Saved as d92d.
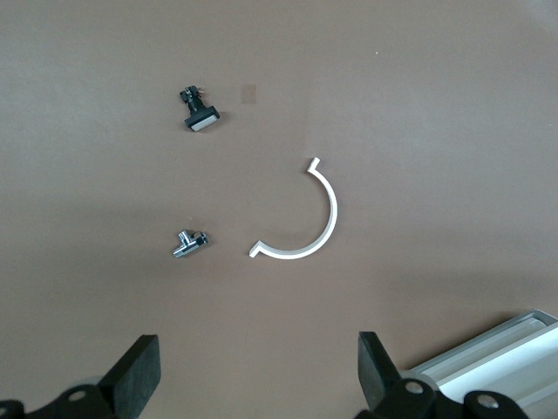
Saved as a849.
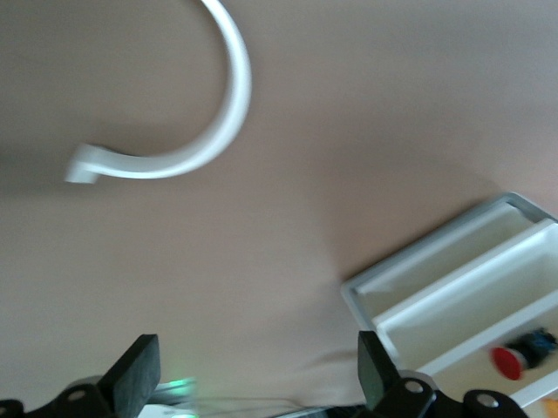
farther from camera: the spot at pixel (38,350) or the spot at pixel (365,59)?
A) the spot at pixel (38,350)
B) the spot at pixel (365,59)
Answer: A)
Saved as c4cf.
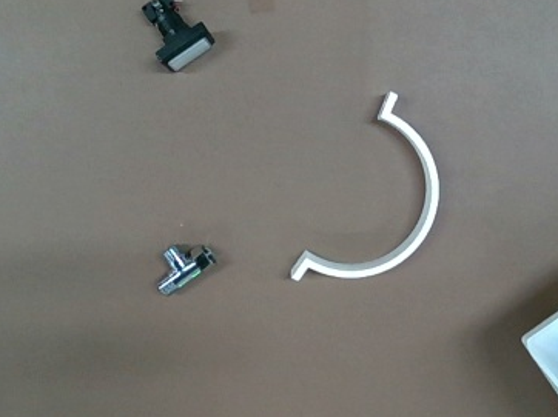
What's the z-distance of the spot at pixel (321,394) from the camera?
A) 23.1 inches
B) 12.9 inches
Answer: A)
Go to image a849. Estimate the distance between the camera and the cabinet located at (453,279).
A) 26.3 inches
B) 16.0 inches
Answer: B)
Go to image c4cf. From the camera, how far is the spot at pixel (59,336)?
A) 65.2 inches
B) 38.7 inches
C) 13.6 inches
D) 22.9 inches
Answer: D)
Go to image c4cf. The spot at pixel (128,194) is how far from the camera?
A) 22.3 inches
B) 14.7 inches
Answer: A)
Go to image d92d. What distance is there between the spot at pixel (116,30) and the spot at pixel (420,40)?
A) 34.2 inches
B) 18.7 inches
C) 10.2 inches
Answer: B)
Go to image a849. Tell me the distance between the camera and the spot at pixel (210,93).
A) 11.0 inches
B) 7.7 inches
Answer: A)
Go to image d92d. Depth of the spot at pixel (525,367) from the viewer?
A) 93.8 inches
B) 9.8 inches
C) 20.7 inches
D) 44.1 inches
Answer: C)
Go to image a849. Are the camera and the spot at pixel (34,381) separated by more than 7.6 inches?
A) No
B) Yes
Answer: B)
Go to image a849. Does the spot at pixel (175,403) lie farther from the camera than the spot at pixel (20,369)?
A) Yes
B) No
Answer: A)
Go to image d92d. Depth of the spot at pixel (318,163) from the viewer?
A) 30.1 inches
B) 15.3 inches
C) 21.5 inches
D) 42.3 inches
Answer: C)
